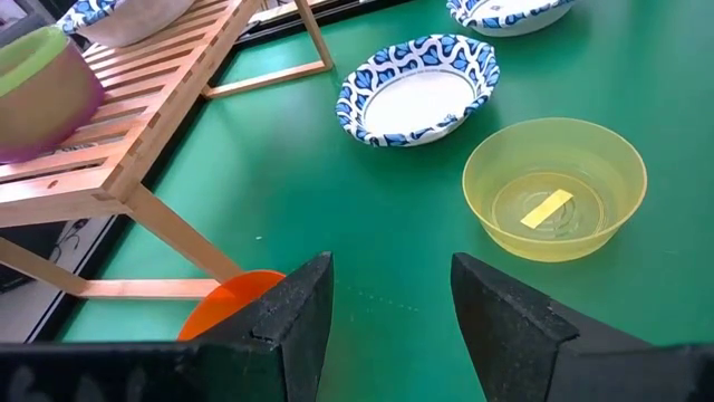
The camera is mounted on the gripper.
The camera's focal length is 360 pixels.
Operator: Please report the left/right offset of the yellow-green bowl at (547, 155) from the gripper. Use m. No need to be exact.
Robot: right 0.15
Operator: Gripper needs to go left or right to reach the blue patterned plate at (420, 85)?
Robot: right
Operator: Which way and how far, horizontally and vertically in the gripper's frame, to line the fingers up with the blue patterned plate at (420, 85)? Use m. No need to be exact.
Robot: right 0.07; up 0.04
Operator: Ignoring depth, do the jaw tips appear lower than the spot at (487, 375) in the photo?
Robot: no
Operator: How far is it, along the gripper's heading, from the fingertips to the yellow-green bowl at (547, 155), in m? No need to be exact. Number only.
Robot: 0.21
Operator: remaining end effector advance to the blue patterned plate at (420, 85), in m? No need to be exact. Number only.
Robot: 0.39
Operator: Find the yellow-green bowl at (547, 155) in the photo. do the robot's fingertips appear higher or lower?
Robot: lower
